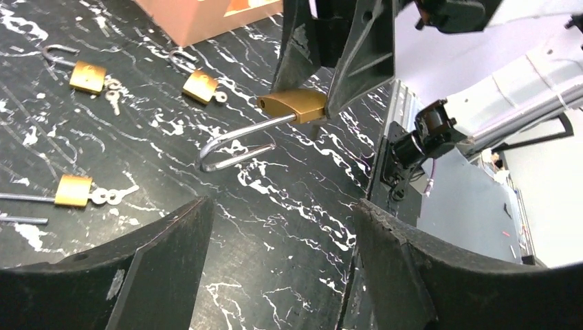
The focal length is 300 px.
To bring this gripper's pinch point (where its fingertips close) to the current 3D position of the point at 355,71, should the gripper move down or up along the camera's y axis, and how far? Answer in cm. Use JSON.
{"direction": "up", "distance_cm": 9.7}

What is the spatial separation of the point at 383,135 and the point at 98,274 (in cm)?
65.4

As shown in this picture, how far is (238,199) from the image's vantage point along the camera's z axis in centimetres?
39.6

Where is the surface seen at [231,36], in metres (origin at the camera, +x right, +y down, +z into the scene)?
(-0.100, -0.240, 0.539)

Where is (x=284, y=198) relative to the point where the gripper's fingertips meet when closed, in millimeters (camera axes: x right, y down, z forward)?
(0, 27, 288)

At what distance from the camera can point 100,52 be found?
38.4 cm

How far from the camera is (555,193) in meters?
2.337

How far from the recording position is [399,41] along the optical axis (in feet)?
2.480

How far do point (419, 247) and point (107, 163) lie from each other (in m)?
0.340

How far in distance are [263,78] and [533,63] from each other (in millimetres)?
420

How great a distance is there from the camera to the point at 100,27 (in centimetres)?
40.1

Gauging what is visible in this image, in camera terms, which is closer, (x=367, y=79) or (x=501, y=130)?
(x=367, y=79)

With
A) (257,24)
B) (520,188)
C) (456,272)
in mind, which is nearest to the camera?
(456,272)

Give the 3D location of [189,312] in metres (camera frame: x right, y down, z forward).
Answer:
(-0.039, 0.058, 0.119)

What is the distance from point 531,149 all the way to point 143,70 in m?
3.401

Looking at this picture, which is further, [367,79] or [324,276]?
[324,276]

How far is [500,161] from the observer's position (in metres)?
2.610

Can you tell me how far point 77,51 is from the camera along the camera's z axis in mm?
364

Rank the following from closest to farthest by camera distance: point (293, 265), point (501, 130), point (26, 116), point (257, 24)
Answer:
point (26, 116), point (293, 265), point (257, 24), point (501, 130)

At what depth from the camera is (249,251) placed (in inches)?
14.58

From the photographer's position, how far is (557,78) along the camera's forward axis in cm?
42.7

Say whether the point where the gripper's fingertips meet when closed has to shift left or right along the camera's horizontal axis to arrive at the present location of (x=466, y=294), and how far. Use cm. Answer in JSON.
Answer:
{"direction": "right", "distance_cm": 3.8}

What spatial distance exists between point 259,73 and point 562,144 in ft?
10.307

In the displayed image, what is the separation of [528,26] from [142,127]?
80.7 centimetres

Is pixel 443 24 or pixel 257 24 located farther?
pixel 257 24

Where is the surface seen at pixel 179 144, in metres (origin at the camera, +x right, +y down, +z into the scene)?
(-0.138, -0.031, 0.386)

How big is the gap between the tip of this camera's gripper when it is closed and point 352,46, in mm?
149
